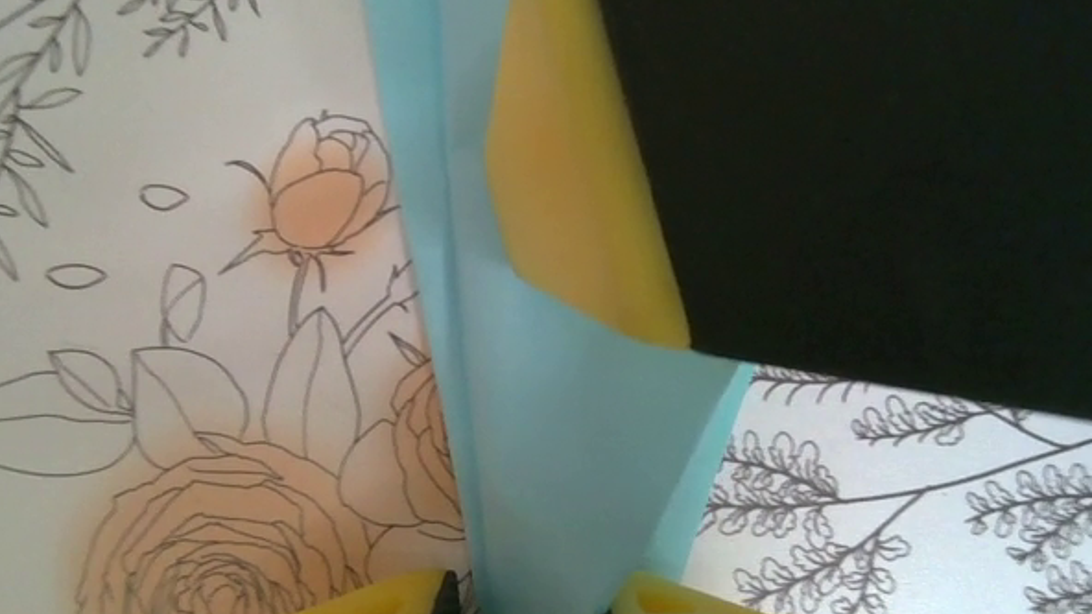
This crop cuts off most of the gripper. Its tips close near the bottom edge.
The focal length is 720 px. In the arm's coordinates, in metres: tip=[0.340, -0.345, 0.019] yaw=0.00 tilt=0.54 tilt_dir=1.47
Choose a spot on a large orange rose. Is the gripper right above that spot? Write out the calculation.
Large orange rose: at (240, 537)
Spot straight below the gripper: (521, 599)
Gap right in the image ≈ -0.037 m
Gap up in the image ≈ 0.009 m
Image right, in the arm's axes = (cos(yaw), sin(yaw)) = (cos(0.00), sin(0.00)) = (1.000, 0.000)
Image up, in the arm's axes = (-sin(yaw), cos(yaw)) = (0.000, 1.000)
Move = gap right * image right + gap up * image up = -0.037 * (1.000, 0.000) + 0.009 * (0.000, 1.000) = (-0.037, 0.009) m
New position = tip + move = (0.340, -0.345) + (-0.037, 0.009) = (0.303, -0.336) m
Distance to move = sqrt((-0.037)^2 + 0.009^2) = 0.038 m
Lined up (within 0.02 m)? 0.038 >= 0.02, so no
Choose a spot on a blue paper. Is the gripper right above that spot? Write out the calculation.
Blue paper: at (578, 423)
Spot straight below the gripper: (521, 599)
Gap right in the image ≈ 0.007 m
Gap up in the image ≈ 0.023 m
Image right, in the arm's axes = (cos(yaw), sin(yaw)) = (cos(0.00), sin(0.00)) = (1.000, 0.000)
Image up, in the arm's axes = (-sin(yaw), cos(yaw)) = (0.000, 1.000)
Move = gap right * image right + gap up * image up = 0.007 * (1.000, 0.000) + 0.023 * (0.000, 1.000) = (0.007, 0.023) m
New position = tip + move = (0.340, -0.345) + (0.007, 0.023) = (0.347, -0.322) m
Distance to move = sqrt(0.007^2 + 0.023^2) = 0.024 m
Lined up (within 0.02 m)? 0.024 >= 0.02, so no
